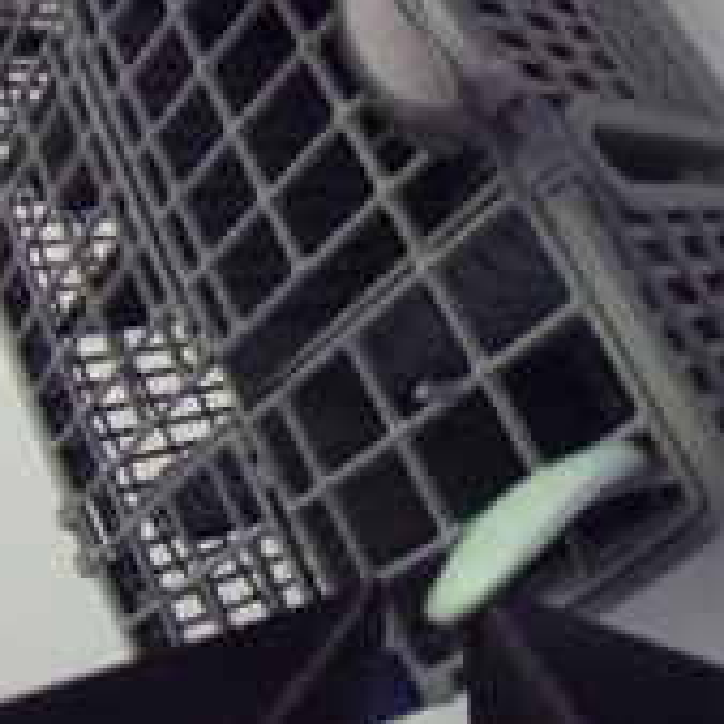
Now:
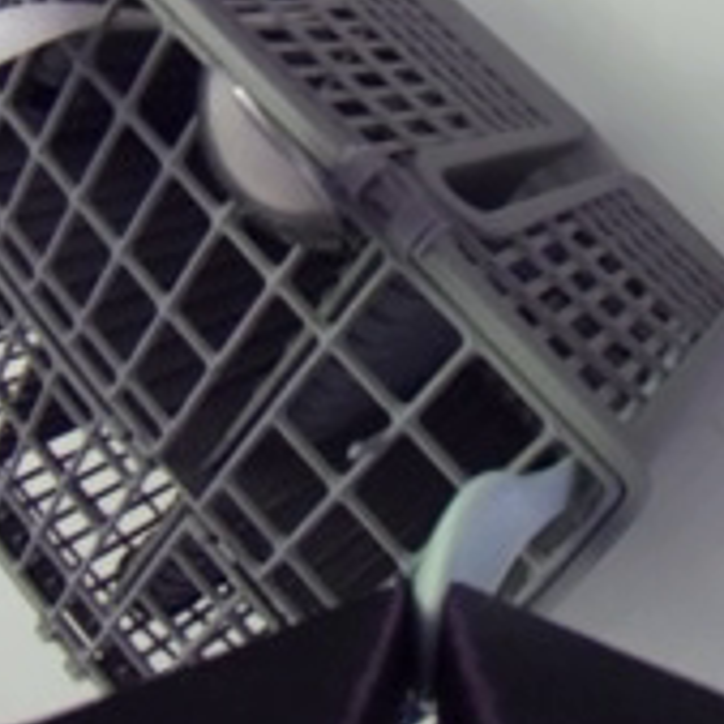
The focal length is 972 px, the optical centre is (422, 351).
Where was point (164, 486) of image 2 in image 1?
[217, 385]
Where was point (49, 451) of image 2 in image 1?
[117, 339]
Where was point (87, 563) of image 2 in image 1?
[126, 460]
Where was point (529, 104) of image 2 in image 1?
[700, 100]
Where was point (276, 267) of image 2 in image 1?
[390, 177]
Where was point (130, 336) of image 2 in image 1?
[224, 224]
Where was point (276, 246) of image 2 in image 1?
[395, 149]
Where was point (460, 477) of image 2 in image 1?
[531, 453]
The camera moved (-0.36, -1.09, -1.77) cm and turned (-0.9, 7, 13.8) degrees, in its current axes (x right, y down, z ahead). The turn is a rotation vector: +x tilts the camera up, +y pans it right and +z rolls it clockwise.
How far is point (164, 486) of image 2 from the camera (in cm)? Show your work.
Match in image 1: (217, 385)
Lens distortion: too large to triangulate
Estimated depth: about 18.5 cm
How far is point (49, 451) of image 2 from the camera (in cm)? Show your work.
Match in image 1: (117, 339)
Lens distortion: too large to triangulate
Estimated depth: about 20.1 cm
